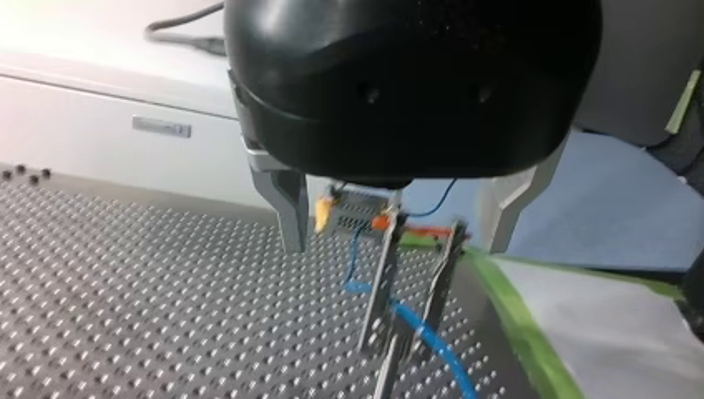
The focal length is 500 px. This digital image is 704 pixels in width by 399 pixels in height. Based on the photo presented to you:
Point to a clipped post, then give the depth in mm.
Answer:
[377,306], 207 mm

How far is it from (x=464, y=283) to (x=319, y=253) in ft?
0.55

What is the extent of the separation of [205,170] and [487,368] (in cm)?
85.7

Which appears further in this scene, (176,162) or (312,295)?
(176,162)

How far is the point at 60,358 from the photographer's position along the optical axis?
0.33 meters

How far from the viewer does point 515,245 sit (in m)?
0.75

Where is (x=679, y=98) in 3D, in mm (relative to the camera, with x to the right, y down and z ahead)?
(656, -237, 1029)

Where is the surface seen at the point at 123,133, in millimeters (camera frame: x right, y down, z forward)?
(-491, -171, 1062)

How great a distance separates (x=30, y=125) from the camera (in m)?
1.04

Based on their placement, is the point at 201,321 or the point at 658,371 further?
the point at 658,371

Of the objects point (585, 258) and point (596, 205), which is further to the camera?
point (596, 205)

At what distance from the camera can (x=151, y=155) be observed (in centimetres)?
108.8

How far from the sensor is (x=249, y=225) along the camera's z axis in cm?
60.4

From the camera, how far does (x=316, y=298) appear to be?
0.47 m

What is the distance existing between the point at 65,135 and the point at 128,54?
0.28 meters

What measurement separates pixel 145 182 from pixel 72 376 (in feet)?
2.85

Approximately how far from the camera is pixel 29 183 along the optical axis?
0.58 m

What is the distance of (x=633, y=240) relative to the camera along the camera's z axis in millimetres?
797
